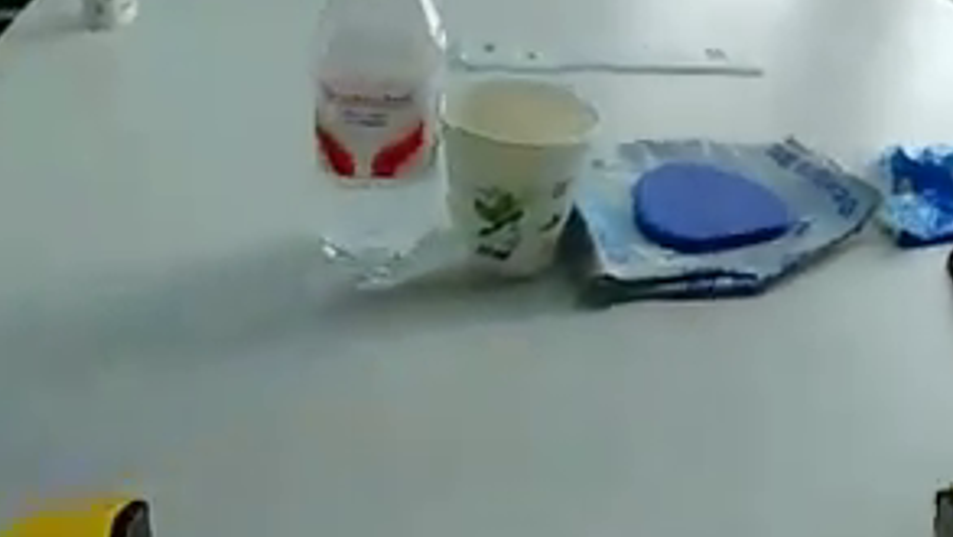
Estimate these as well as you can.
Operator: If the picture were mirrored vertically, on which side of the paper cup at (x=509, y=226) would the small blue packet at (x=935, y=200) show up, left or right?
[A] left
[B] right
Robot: B
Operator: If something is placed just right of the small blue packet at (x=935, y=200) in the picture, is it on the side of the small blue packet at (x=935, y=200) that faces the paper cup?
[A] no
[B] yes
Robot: A
